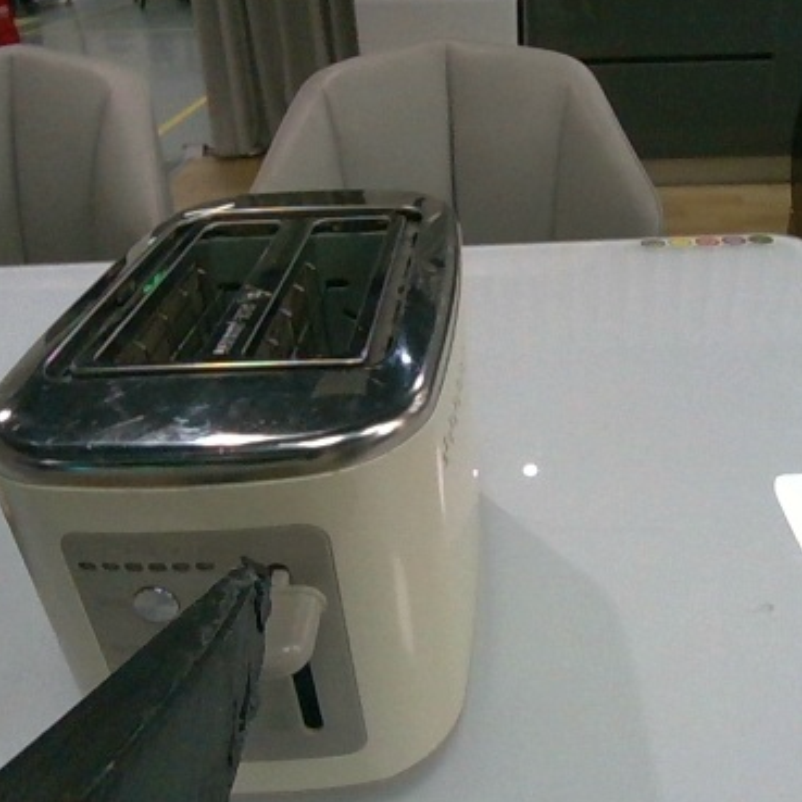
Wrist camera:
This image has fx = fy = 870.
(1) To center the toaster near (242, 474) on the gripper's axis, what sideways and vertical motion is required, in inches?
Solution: Go 3.5 in to the left and 3.3 in down.
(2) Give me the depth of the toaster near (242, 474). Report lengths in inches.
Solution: About 10.0 in.
